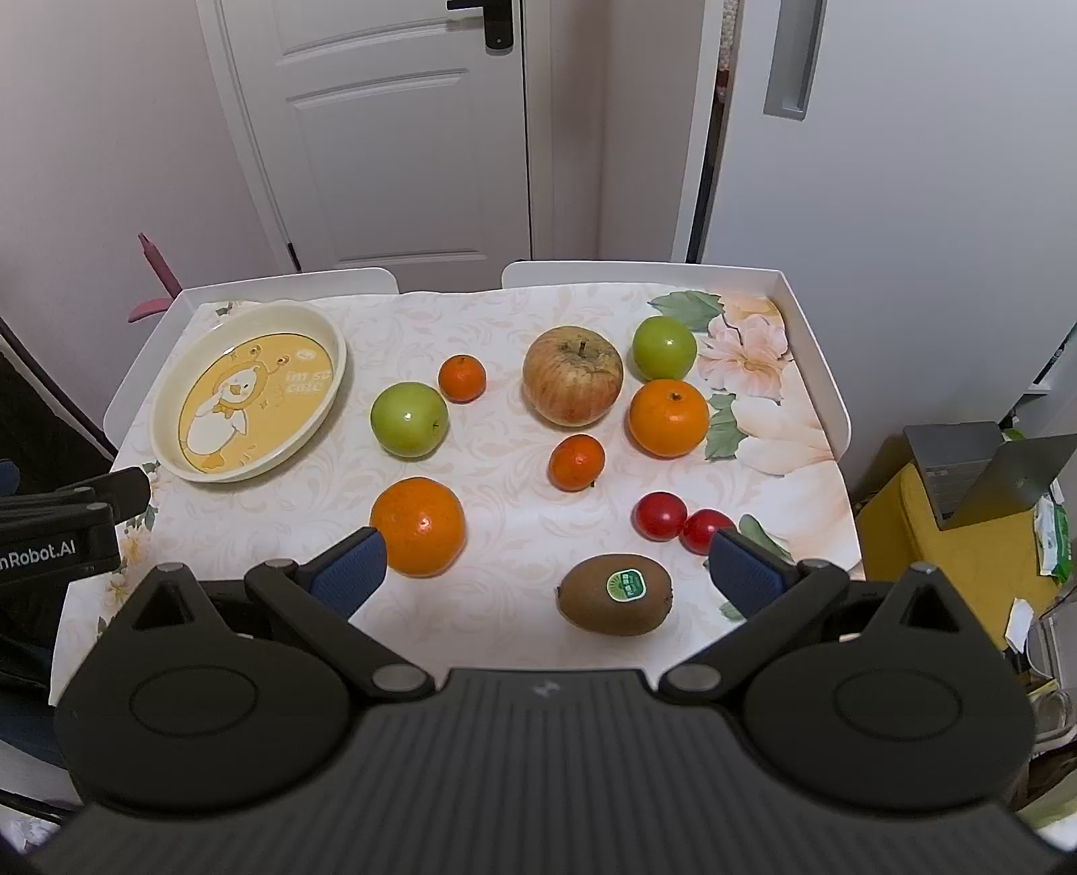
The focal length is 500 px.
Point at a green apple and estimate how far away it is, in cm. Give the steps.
Location: (409, 414)
Edge pixels: (377, 439), (443, 399)
Size in pixels = √((443 - 377)² + (439 - 399)²) = 77 px
Physical size ≈ 5.4 cm
Distance from the camera = focal length × physical size / size in pixels = 500 × 5.4 / 77 = 35.1 cm
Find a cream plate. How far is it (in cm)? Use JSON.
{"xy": [252, 390], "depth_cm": 39.8}
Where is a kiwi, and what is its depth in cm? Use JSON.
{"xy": [614, 593], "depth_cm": 26.2}
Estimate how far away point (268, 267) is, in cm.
134.6
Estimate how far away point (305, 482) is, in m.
0.348
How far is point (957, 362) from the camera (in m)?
0.641
